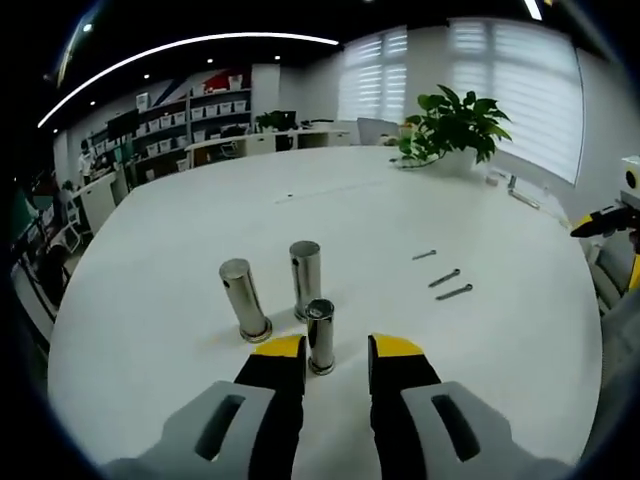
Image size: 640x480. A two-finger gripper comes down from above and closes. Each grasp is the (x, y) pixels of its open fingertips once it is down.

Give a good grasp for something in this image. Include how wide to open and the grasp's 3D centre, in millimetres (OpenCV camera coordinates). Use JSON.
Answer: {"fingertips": [[216, 310], [273, 290]], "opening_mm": 43, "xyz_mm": [-60, 38, 132]}

